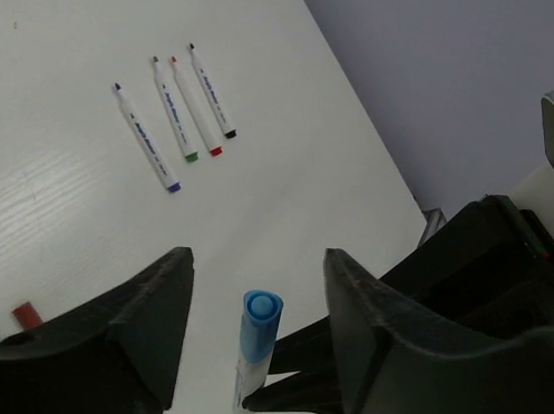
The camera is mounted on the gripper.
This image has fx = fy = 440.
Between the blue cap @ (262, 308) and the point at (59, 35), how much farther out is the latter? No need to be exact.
roughly 9 inches
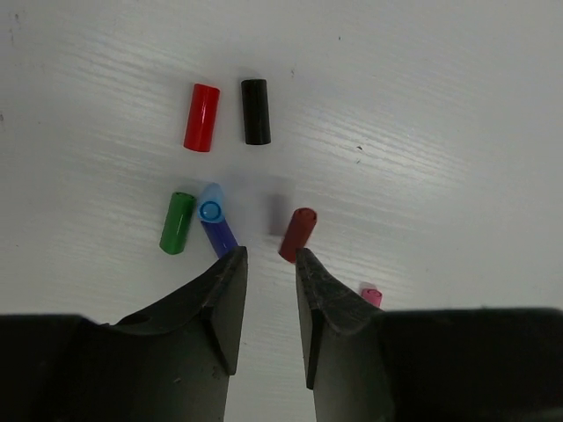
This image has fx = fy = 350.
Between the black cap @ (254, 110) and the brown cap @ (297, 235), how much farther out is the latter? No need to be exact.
roughly 1 inch
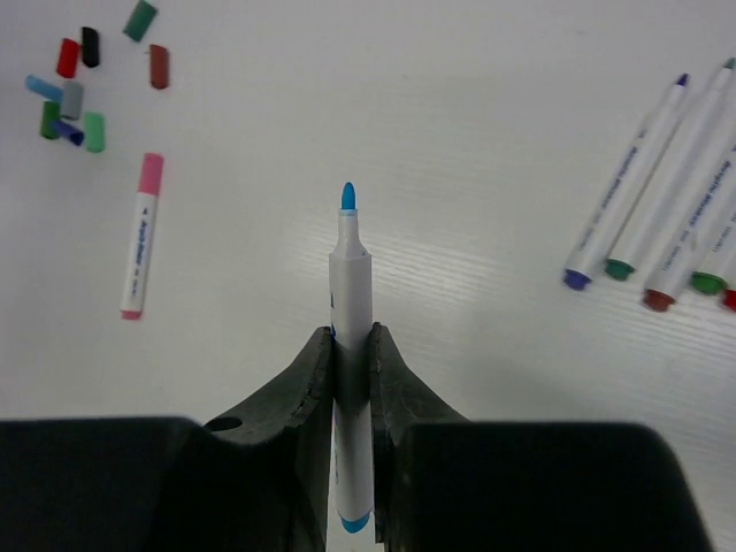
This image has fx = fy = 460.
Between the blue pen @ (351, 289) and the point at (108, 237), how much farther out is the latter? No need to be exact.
roughly 8 inches
